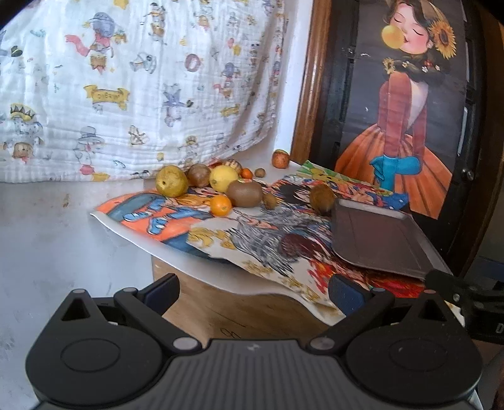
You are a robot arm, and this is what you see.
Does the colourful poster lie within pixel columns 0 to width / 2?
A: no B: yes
B
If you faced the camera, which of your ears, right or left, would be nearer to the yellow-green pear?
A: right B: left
A
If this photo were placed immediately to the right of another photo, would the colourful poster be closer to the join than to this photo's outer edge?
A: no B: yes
B
